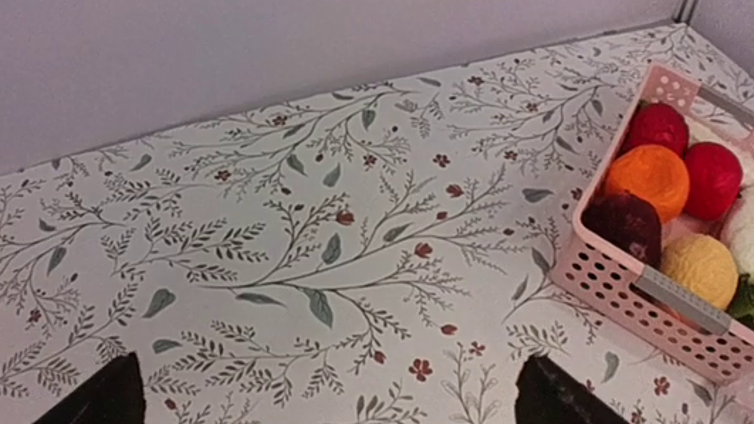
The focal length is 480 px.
Input: Suppose the gripper slides to the right. Is it moving away from the lemon?
Output: No
Input: in the photo, which way should the gripper shift sideways to get out of the way of the pink basket at column 594, row 270?
Output: left
Input: Which way along the image's horizontal axis does the pink basket at column 594, row 270 need to go to meet the food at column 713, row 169? Reply with left or right.
Output: right
Input: Up or down in the image: which way must the lemon move to reach the food?
Output: up
